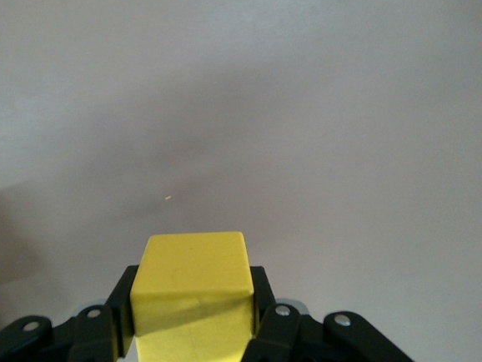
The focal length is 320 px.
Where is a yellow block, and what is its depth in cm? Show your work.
Position in the image: (192, 293)
Opposite edges: (130, 296), (252, 296)
Apparent size = 252 − 130 = 122 px
Physical size ≈ 4.8 cm
Depth = focal length × physical size / apparent size = 320 × 4.8 / 122 = 12.6 cm
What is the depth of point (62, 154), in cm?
50.6
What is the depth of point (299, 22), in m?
0.42
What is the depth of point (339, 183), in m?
0.49
